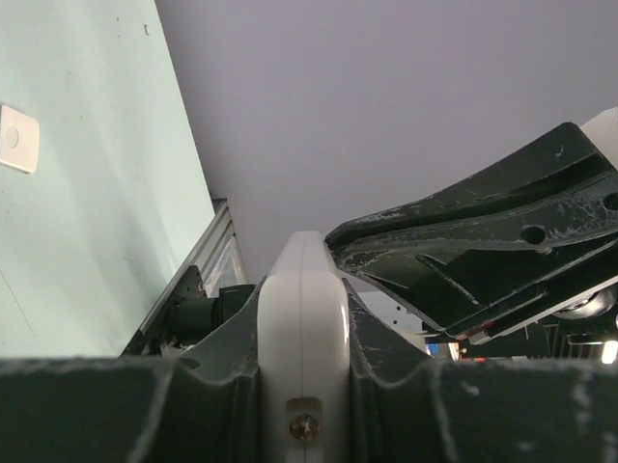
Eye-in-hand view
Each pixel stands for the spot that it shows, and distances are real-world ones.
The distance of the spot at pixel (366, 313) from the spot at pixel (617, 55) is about 751 millimeters.
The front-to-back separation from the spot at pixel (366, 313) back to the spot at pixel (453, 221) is 68 millimeters.
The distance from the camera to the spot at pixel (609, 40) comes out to 618 millimeters.
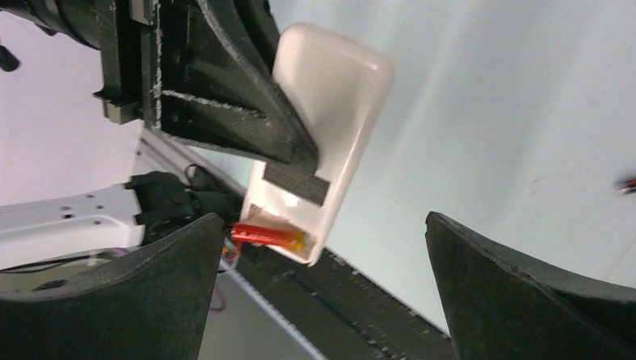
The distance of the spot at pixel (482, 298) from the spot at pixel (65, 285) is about 103 millimeters.
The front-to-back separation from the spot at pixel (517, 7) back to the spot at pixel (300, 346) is 141 millimeters.
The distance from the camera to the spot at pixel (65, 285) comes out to 74 millimeters.
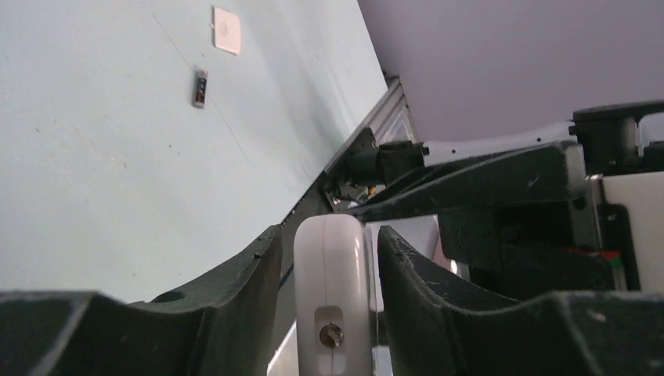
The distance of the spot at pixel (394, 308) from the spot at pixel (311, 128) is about 452 millimeters.
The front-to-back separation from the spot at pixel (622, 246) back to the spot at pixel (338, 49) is 473 millimeters.
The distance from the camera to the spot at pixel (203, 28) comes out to 385 millimeters.
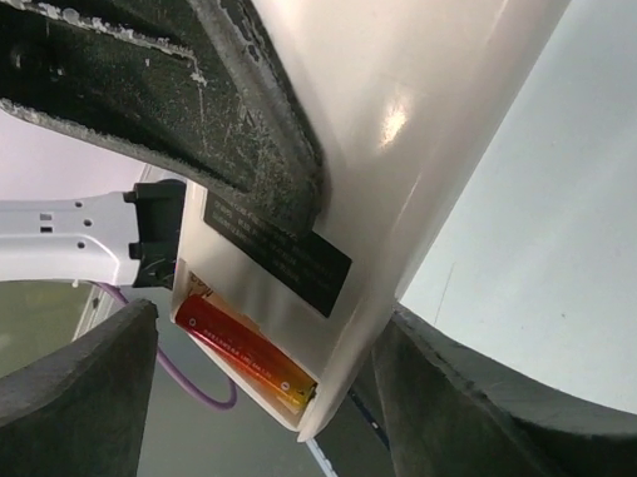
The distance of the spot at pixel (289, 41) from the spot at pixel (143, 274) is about 356 millimeters.
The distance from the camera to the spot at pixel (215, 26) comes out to 83 millimeters.
